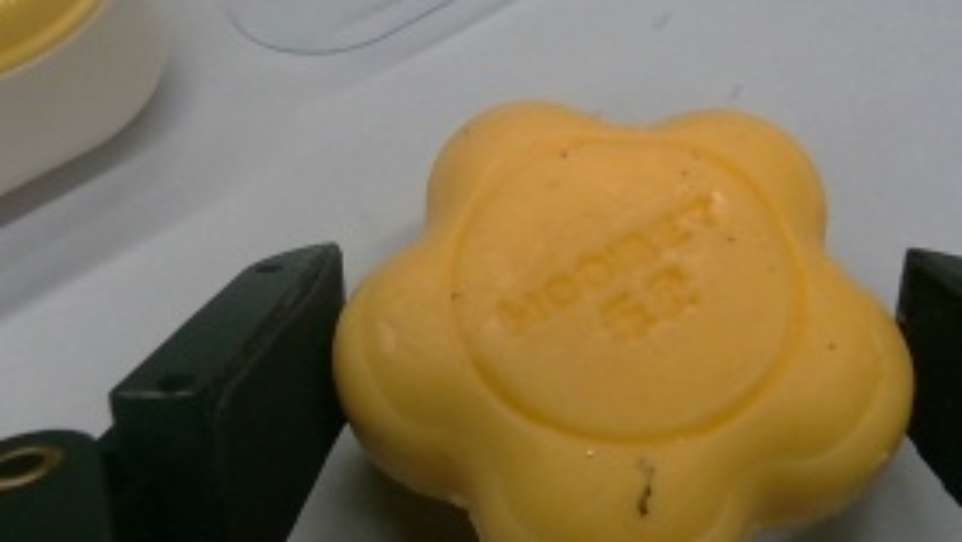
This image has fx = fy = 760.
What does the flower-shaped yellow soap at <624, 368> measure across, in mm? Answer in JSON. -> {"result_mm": 51}
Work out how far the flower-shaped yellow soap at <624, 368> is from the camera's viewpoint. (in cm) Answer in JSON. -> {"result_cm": 6.7}
